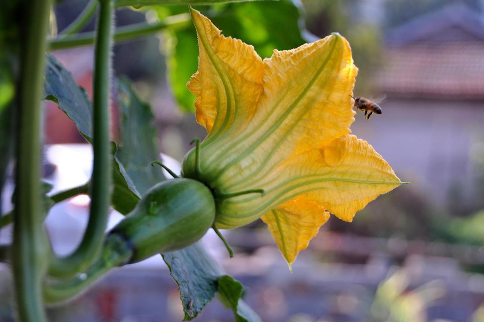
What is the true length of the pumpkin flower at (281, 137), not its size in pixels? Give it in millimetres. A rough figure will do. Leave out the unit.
117
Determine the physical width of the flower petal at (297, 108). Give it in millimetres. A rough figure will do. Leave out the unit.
43
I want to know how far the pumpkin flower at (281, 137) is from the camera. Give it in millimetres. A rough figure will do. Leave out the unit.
398
